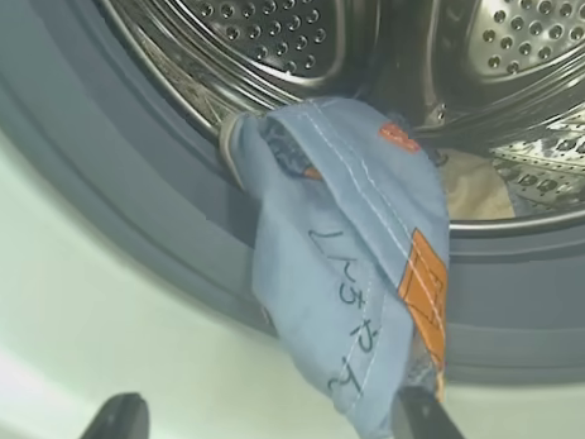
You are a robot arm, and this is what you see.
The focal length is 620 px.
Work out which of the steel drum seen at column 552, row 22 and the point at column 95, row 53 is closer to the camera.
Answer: point at column 95, row 53
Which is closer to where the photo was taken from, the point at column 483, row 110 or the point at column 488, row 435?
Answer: point at column 488, row 435
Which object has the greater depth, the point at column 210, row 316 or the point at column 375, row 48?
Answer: point at column 375, row 48
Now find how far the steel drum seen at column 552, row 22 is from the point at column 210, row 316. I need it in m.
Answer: 0.366
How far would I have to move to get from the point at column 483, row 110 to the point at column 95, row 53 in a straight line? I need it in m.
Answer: 0.365
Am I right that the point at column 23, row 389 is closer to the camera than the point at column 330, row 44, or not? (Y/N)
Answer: Y.
